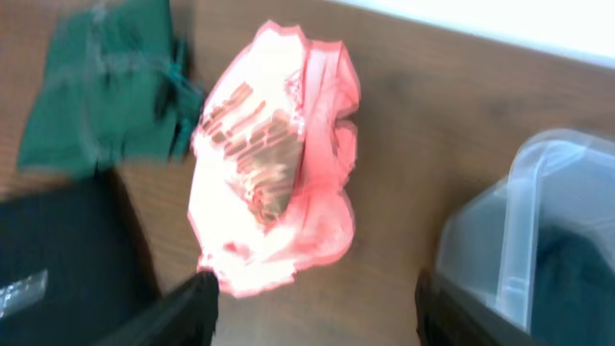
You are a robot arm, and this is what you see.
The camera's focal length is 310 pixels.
Q1. Suppose I mirror this picture across its vertical axis. Would the container located at (555,190) then appear on the right or left?
A1. Left

Q2. If you stood beside the camera facing the same way as the lens, which side is the container located at (555,190) on, left or right?
A2. Right

